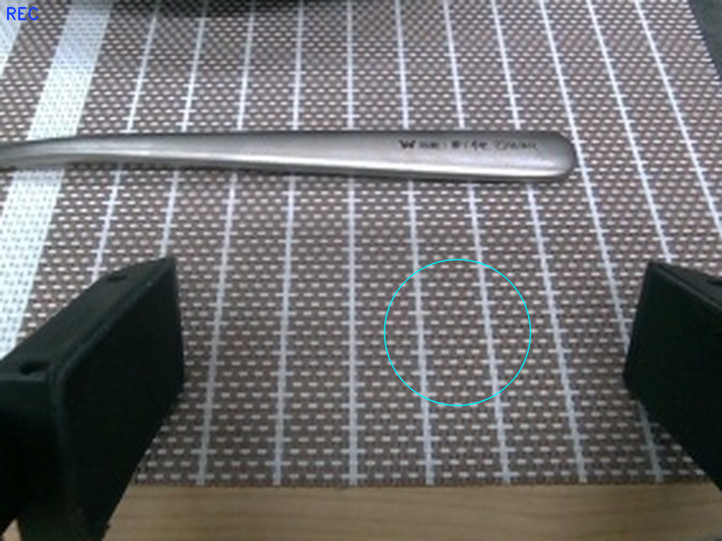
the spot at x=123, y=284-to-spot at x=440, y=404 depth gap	2.1 cm.
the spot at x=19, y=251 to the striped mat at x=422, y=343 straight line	8.5 cm.
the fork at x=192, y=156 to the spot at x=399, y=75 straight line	5.5 cm.
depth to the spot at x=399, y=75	13.7 cm.
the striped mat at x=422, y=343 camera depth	10.5 cm.
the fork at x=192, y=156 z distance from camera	12.0 cm.
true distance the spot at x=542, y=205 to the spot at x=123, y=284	8.6 cm.
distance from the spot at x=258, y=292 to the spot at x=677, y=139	10.2 cm.
